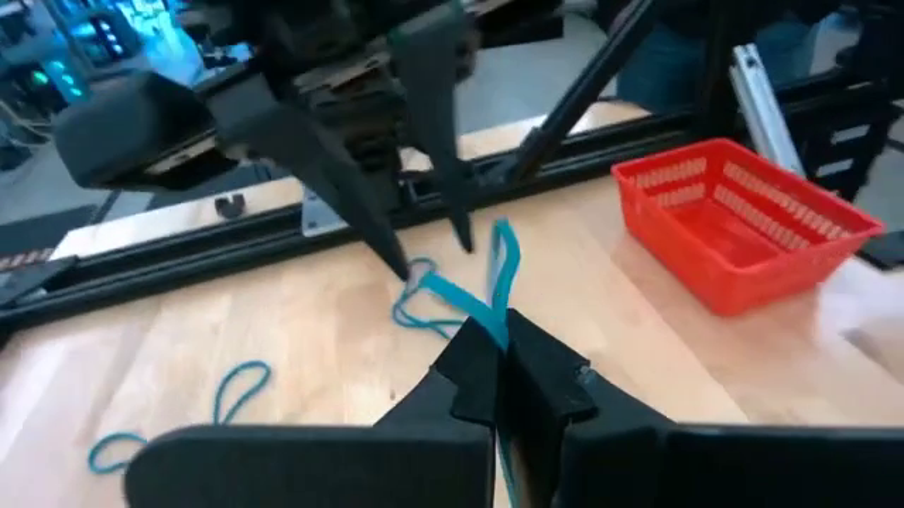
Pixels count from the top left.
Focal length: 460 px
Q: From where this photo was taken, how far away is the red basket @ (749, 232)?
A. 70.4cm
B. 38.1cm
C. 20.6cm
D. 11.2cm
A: B. 38.1cm
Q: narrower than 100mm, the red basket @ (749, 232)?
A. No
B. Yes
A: A. No
